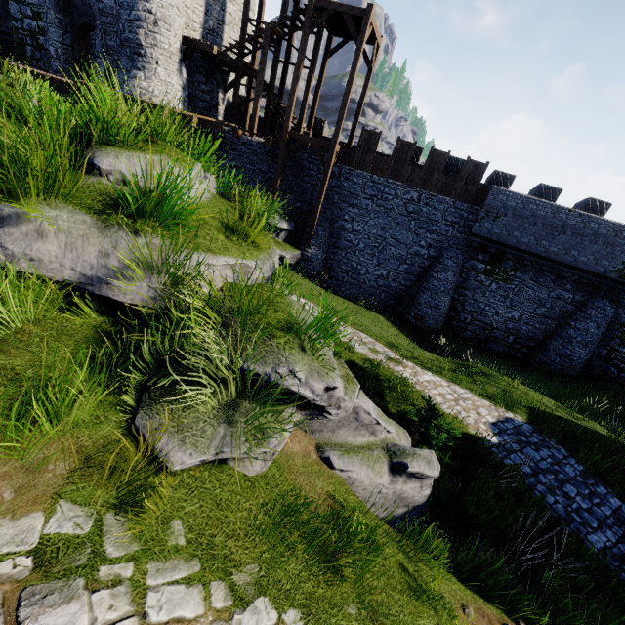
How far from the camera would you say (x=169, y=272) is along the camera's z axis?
3537 millimetres

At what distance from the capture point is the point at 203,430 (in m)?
2.89

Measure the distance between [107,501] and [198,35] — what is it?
2466cm

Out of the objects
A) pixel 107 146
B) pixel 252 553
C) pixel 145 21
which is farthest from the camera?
pixel 145 21

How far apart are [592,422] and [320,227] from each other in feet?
53.4

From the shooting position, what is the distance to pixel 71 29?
17.9 metres

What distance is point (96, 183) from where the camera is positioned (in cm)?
365

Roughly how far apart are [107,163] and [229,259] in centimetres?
177

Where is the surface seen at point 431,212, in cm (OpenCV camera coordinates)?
(701, -591, 1845)

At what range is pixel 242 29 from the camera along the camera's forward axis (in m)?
18.5

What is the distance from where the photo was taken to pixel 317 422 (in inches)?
179

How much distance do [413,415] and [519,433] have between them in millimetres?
4467

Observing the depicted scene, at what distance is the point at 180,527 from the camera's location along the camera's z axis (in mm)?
2488

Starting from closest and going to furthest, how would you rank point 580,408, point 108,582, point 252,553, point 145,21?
point 108,582, point 252,553, point 580,408, point 145,21

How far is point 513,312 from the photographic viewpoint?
19203 mm

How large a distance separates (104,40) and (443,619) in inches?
1006

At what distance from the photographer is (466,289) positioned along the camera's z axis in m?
19.5

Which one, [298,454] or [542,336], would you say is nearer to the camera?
[298,454]

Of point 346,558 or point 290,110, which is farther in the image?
point 290,110

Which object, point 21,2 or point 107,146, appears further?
point 21,2

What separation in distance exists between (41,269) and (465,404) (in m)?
11.2

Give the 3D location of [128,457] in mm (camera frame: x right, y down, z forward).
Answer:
(-1521, 1198, 2582)

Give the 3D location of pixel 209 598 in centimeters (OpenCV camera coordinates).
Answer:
(-70, 194, 212)
